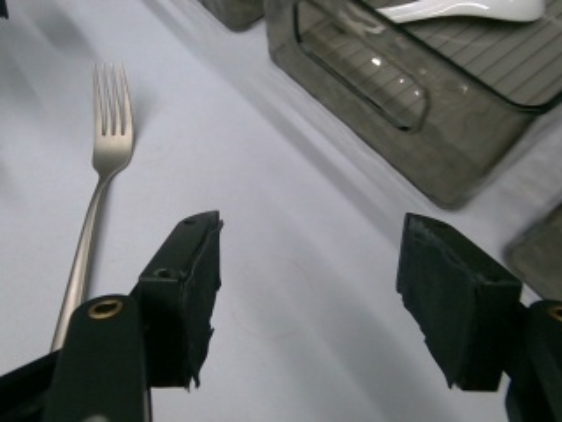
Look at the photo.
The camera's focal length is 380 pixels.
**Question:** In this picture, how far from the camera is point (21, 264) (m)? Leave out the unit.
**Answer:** 0.194

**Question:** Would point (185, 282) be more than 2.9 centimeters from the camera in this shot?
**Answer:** yes

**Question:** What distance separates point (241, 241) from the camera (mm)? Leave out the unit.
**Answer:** 191

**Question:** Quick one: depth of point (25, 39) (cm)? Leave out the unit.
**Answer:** 26.9

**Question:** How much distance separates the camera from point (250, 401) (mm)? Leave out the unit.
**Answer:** 161

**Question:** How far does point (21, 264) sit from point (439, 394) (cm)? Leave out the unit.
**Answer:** 20.9

